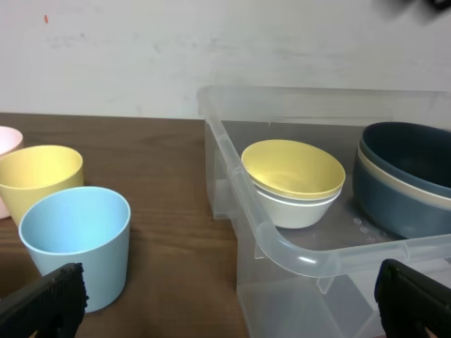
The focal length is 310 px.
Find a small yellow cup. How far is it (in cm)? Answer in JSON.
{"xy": [39, 170], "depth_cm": 31.4}
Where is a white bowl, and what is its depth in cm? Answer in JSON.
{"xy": [294, 214], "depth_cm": 33.5}
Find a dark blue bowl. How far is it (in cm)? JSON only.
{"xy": [436, 160], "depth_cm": 41.5}
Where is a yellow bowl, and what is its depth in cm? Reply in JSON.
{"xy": [296, 172], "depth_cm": 41.0}
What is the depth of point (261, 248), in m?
0.163
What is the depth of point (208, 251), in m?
0.324
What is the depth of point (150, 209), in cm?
37.2
